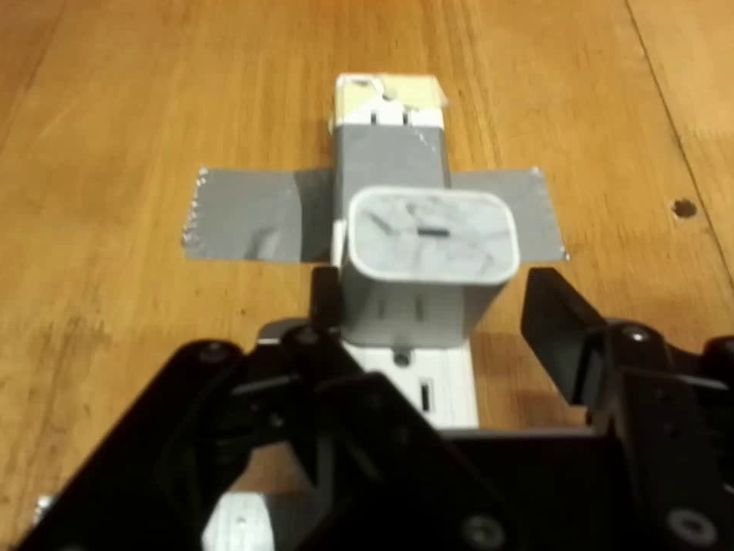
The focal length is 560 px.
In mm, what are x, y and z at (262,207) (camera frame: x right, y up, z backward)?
(-45, 29, -241)

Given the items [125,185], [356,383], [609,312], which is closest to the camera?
[356,383]

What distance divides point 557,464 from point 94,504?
0.218 feet

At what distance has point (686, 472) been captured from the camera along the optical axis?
7.4 cm

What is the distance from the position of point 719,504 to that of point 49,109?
307 mm

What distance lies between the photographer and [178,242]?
0.765ft

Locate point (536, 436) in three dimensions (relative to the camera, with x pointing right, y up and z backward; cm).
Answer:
(2.7, -2.6, -9.2)

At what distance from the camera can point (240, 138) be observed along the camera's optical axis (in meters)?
0.263

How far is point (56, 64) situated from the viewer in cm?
29.1

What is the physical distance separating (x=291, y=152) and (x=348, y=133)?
44 mm

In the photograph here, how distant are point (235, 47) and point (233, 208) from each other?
0.109 m

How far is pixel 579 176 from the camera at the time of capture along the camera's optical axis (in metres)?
0.250

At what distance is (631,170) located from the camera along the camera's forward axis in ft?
0.825

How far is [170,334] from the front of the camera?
0.695 ft

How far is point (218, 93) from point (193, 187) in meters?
0.061

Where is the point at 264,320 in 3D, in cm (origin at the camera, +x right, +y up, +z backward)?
(-3.9, -1.7, -21.5)

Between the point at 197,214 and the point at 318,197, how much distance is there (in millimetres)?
53

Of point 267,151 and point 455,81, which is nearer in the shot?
point 267,151

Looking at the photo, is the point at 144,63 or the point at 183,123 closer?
the point at 183,123

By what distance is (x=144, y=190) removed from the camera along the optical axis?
0.813 ft

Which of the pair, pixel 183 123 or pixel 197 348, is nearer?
pixel 197 348

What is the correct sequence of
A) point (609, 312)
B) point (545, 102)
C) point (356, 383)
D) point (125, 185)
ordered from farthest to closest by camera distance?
point (545, 102), point (125, 185), point (609, 312), point (356, 383)

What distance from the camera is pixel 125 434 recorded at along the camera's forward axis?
0.284 feet
